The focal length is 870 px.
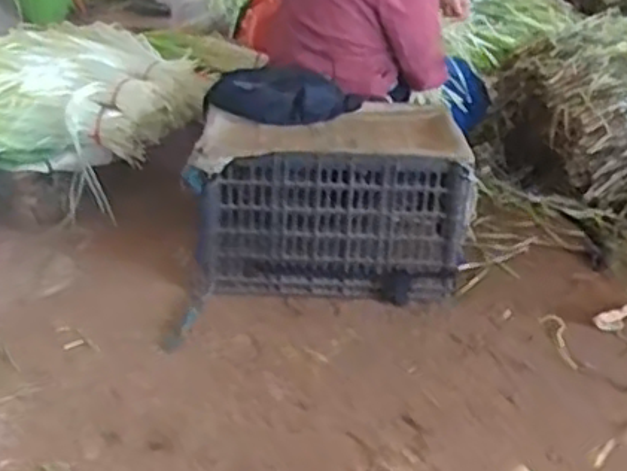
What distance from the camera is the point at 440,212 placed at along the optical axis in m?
1.66

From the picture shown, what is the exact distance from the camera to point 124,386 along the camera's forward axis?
1.63m

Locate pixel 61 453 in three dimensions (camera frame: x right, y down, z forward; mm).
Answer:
(-375, 325, 1301)

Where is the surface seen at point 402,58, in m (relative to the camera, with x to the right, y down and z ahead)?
(0.207, -0.408, 2.006)

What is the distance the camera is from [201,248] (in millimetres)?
1714

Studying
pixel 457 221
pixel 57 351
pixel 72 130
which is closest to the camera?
pixel 57 351

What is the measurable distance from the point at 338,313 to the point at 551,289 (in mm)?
511

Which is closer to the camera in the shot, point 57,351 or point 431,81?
point 57,351

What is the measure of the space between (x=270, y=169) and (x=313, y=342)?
33.0cm

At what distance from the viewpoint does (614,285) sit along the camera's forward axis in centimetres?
191.4

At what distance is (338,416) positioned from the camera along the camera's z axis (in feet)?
4.82

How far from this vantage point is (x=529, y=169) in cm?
221.3

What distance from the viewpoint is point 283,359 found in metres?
1.53

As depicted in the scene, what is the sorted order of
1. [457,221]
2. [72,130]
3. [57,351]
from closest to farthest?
[57,351]
[457,221]
[72,130]

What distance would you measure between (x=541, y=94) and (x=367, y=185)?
681mm

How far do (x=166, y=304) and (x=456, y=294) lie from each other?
0.60 metres

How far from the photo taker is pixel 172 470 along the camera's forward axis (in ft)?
4.18

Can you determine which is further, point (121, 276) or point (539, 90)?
point (539, 90)

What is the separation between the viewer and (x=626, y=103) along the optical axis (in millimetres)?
2020

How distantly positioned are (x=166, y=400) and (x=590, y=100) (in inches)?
47.44

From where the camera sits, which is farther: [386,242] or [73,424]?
[386,242]

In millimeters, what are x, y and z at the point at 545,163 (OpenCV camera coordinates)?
(577, -179, 2162)

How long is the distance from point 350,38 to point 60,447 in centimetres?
105.2
